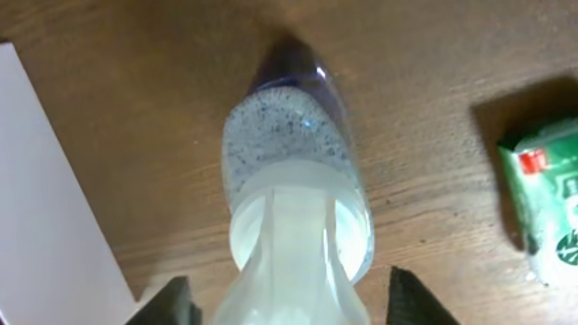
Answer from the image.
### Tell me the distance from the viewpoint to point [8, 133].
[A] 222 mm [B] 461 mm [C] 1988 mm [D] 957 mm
[A]

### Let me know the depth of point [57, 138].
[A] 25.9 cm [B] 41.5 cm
[A]

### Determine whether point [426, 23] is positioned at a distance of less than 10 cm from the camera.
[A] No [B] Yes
[A]

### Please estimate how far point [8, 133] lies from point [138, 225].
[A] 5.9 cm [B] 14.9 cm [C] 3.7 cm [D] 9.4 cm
[D]

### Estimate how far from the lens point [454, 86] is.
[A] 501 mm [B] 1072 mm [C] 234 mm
[C]

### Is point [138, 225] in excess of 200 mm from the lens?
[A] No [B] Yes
[B]

